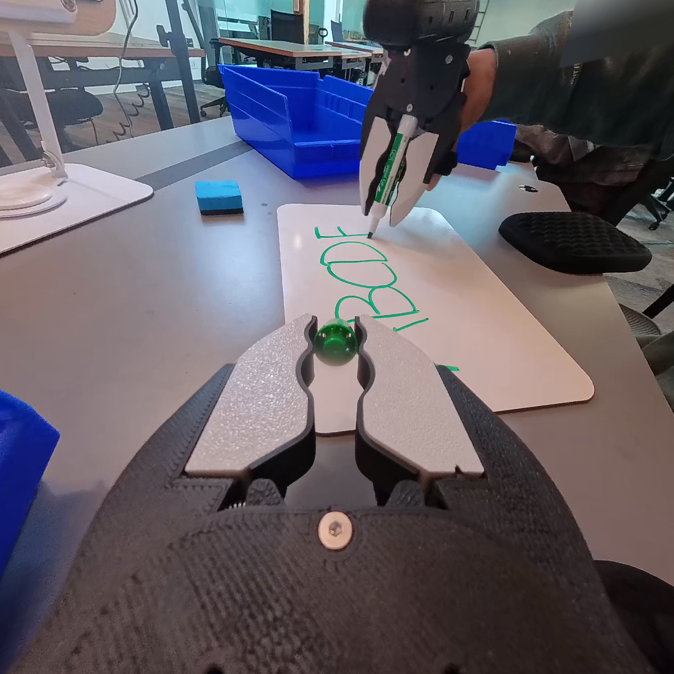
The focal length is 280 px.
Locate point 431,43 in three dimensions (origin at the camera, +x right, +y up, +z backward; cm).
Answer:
(8.1, 24.9, -24.0)

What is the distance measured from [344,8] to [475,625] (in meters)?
7.300

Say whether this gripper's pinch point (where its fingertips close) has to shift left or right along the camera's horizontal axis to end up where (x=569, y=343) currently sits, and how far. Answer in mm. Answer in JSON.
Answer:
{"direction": "right", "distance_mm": 204}

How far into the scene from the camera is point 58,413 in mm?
163

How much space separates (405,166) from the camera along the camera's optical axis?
1.005ft

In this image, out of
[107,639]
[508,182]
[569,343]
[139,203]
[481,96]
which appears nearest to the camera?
[107,639]

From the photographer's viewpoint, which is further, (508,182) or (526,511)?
(508,182)

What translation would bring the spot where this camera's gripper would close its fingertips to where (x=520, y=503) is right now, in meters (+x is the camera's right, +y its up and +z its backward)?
(0.038, -0.043, 0.087)

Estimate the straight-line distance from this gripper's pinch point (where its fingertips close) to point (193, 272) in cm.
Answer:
18.6

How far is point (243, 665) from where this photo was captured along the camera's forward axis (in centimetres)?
3.7

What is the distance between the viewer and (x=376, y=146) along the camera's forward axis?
29.7 centimetres

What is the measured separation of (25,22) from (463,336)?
1.493 feet

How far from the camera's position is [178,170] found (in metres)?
0.426

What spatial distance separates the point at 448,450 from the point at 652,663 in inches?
5.38

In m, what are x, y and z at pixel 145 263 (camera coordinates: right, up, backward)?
(-0.179, 0.069, -0.265)

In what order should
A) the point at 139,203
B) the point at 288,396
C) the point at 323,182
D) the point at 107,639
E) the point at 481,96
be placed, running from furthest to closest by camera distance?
the point at 323,182 > the point at 139,203 > the point at 481,96 > the point at 288,396 > the point at 107,639

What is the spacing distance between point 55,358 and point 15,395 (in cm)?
2.8

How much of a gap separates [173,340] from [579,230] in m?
0.489

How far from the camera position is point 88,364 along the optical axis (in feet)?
0.614

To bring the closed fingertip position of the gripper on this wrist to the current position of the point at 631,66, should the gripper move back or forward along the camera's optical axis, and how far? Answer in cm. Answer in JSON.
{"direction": "forward", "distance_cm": 12.0}

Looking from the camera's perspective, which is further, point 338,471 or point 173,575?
point 338,471

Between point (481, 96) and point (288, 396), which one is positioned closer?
point (288, 396)

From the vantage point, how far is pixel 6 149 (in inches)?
70.28

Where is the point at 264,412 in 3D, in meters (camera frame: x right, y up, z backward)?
(-0.020, -0.021, -0.077)

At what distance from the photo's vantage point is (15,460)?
0.109 meters

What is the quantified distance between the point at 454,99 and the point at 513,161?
0.719 metres

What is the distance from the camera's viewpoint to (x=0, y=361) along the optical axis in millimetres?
182
